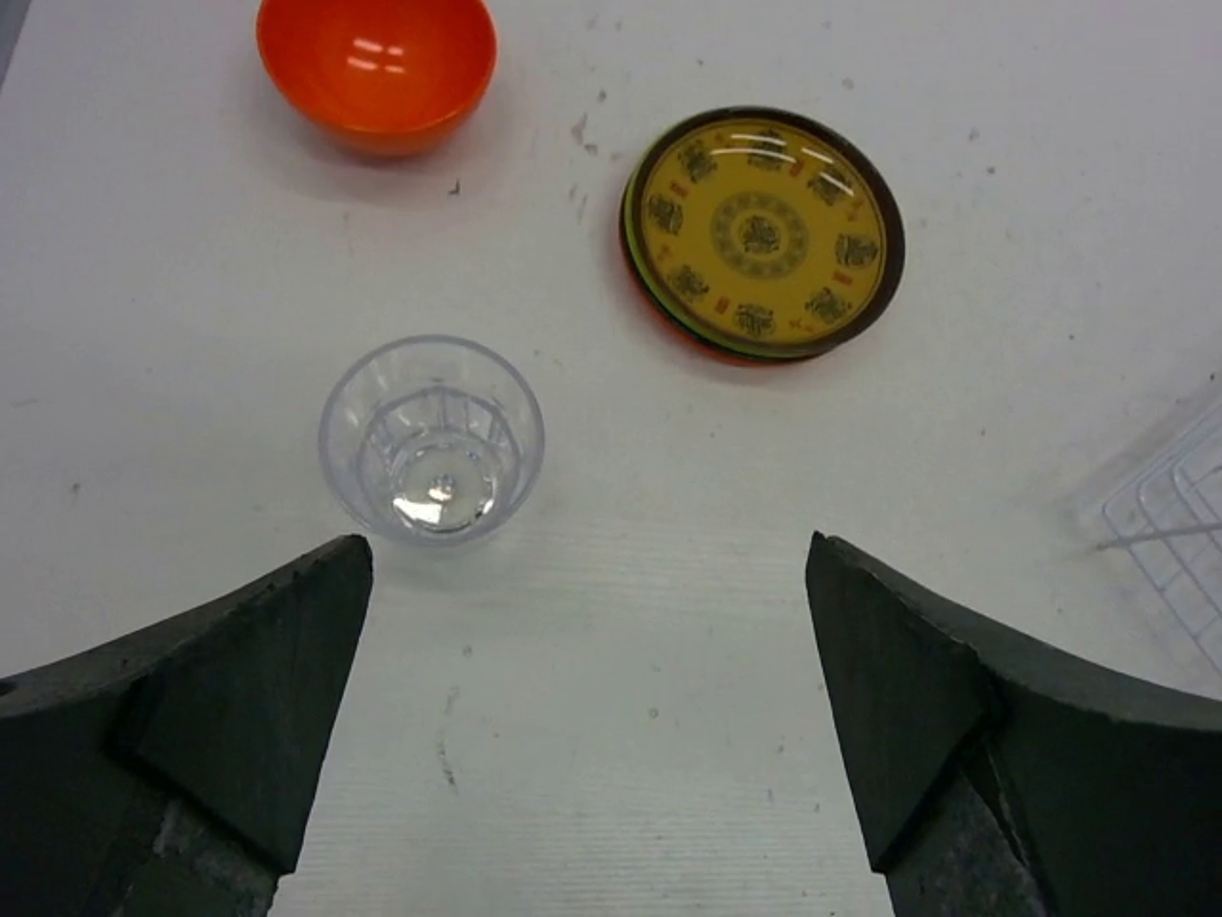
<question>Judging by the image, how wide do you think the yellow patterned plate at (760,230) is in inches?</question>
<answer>about 5.9 inches</answer>
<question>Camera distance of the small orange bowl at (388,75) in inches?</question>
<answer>about 15.4 inches</answer>
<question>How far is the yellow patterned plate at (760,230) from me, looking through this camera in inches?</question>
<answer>about 16.1 inches</answer>
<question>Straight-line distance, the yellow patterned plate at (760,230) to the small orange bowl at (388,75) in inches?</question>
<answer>about 8.5 inches</answer>
